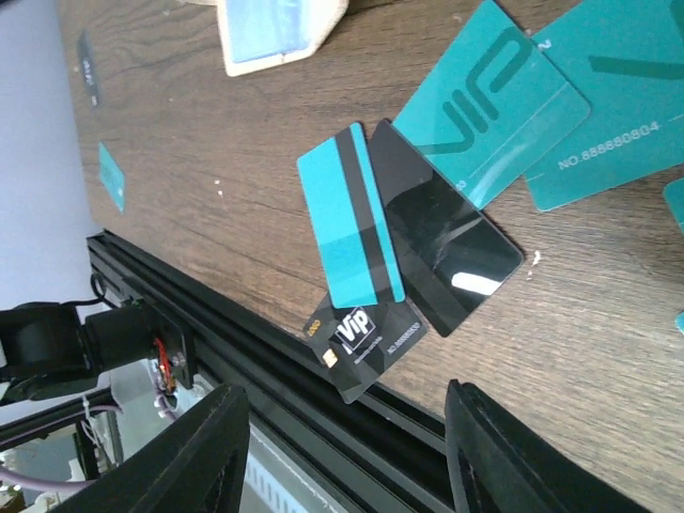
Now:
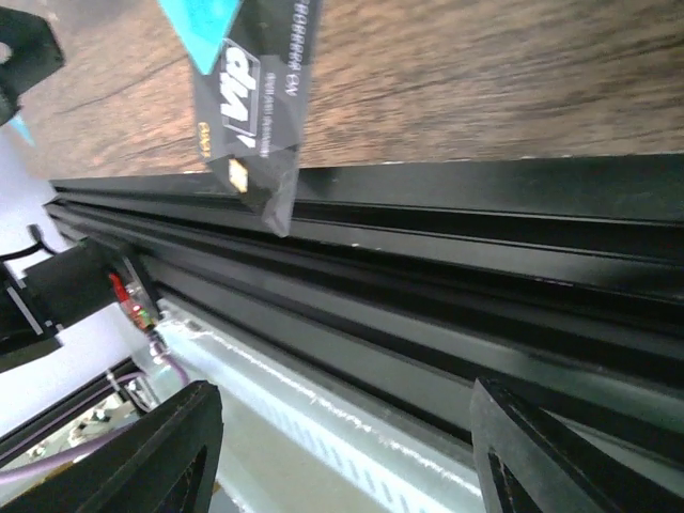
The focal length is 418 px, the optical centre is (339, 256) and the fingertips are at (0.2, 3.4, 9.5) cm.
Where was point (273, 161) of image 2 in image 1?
[360, 368]
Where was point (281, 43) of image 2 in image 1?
[393, 331]
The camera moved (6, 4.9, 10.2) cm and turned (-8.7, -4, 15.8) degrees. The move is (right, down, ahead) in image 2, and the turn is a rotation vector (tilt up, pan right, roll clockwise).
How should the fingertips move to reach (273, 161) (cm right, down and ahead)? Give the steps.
Same point in image 1: (360, 368)
Lens distortion: small
Corrected for the turn = (360, 368) rotated by (8.7, 4, -15.8) degrees = (409, 290)
Parallax in x = 409 - 273 = 136 px
Pixels from centre = 409 - 339 = 70 px
Depth = (focal length * move right - pixels from centre * move ahead) / parallax = (418 * 6 - 70 * 10.2) / 136 = (2508 - 714) / 136 = 1794 / 136 = 13.2 cm
Right of the camera = (x - centre x) * depth / focal length = (273 - 339) * 13.2 / 418 = -2.1 cm
Down from the camera = (y - centre y) * depth / focal length = (161 - 256) * 13.2 / 418 = -3.0 cm
From the fingertips = (right, down, depth) - fingertips = (-2.1, -3.0, 13.2) - (0.2, 3.4, 9.5) = (-2.3, -6.4, 3.7) cm
Between the fingers? no
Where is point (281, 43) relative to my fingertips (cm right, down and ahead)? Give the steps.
Same point in image 1: (393, 331)
Lens distortion: small
Corrected for the turn = (393, 331) rotated by (8.7, 4, -15.8) degrees = (432, 247)
Parallax in y = 247 - 43 = 204 px
Pixels from centre = 247 - 256 = -9 px
Depth = (focal length * move down - pixels from centre * move ahead) / parallax = (418 * 4.9 - (-9) * 10.2) / 204 = (2048.2 - (-91.8)) / 204 = 2140 / 204 = 10.5 cm
Right of the camera = (x - centre x) * depth / focal length = (281 - 339) * 10.5 / 418 = -1.5 cm
Down from the camera = (y - centre y) * depth / focal length = (43 - 256) * 10.5 / 418 = -5.4 cm
From the fingertips = (right, down, depth) - fingertips = (-1.5, -5.4, 10.5) - (0.2, 3.4, 9.5) = (-1.7, -8.8, 1.0) cm
Between the fingers? no
